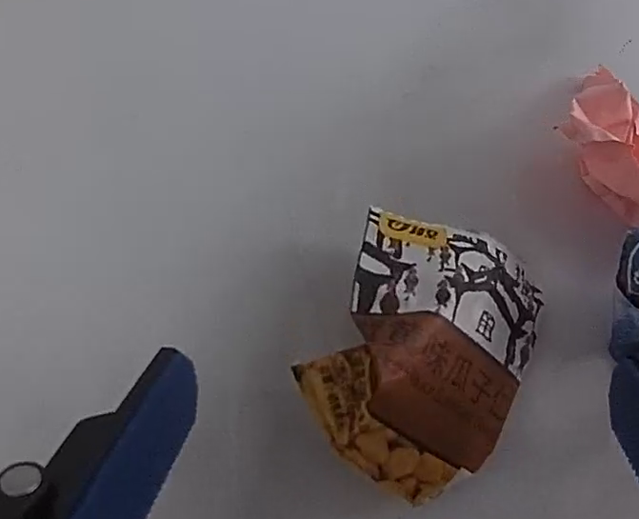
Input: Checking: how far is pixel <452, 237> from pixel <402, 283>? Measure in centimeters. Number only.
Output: 1.8
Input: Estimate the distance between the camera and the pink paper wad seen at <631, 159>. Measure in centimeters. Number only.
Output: 12.5
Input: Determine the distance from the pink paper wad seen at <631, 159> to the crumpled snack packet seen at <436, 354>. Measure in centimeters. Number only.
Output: 6.8
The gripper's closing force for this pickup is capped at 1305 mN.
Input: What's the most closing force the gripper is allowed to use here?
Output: The closing force is capped at 1305 mN.
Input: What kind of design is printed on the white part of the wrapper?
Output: It has a black drawing that looks like tree branches, with a little window among them.
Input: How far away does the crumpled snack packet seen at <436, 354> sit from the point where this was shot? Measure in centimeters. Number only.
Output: 11.4
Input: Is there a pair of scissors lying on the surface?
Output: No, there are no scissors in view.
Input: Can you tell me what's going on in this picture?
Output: A crumpled snack packet lies on a plain pale surface, with a pink paper wad at the right and blue-and-black gripper fingers at the edges.
